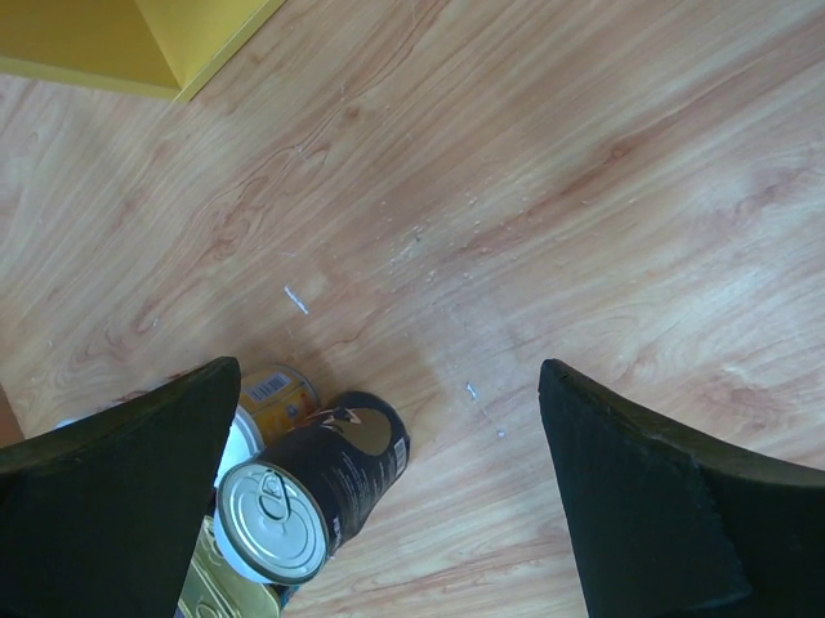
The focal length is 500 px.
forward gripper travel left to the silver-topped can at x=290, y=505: 10 mm.
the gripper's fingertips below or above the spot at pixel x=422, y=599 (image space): Above.
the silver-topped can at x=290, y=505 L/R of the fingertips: Left.
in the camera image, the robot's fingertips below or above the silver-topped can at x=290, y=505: Above.
